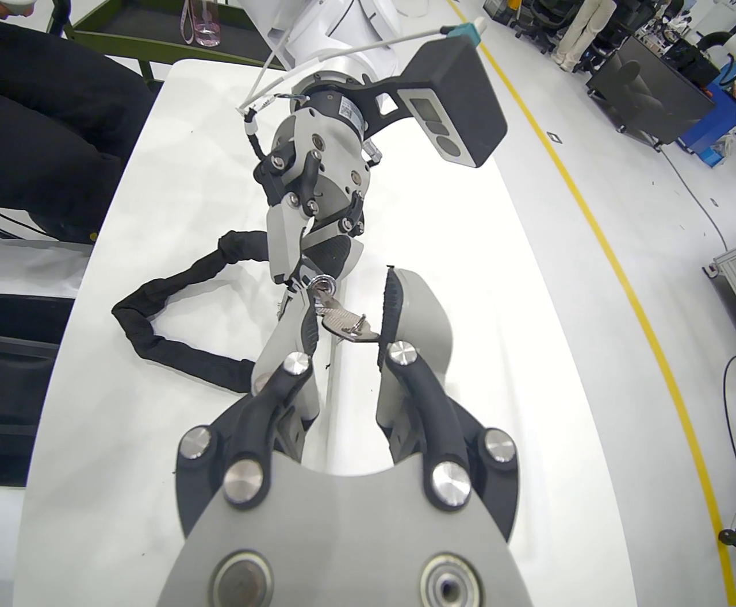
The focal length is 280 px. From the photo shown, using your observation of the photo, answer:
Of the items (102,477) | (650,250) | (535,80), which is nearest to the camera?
(102,477)

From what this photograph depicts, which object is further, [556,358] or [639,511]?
[639,511]

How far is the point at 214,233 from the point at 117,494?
0.272 metres

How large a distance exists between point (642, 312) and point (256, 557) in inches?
82.65

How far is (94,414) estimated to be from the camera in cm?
23.1

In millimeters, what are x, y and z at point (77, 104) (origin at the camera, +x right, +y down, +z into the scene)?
(-518, -341, 448)

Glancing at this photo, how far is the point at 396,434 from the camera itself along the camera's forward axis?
0.082m

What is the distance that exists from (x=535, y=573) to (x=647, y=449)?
1451 mm

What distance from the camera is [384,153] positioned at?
45.5cm

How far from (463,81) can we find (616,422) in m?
1.589

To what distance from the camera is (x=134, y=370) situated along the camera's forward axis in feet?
0.831

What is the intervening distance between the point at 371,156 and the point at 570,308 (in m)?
1.432

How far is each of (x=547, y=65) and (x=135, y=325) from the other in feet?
12.573

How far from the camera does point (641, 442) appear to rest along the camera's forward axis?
3.602 ft

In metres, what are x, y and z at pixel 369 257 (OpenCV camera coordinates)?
(0.010, -0.044, 0.358)

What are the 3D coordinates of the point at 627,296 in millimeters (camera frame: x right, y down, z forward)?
(1481, 31, 1431)

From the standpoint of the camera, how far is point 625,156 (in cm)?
213.1

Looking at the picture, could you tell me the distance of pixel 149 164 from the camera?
0.349 m

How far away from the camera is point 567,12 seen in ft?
7.814

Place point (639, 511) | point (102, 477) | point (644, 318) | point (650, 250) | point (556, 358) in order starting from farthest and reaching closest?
point (650, 250) → point (644, 318) → point (639, 511) → point (556, 358) → point (102, 477)

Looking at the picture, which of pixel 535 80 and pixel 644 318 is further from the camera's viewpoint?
pixel 535 80

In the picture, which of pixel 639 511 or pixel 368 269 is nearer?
pixel 368 269

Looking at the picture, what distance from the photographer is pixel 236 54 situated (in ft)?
2.437
